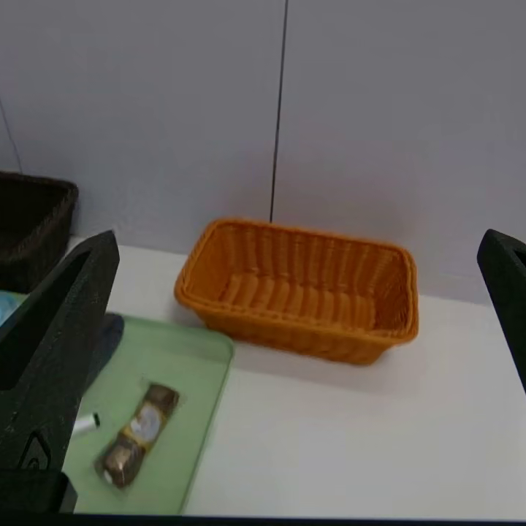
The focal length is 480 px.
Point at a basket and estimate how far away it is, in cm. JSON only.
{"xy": [308, 293], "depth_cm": 70.3}
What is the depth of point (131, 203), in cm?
73.2
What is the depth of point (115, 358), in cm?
59.5
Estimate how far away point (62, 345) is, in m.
0.09
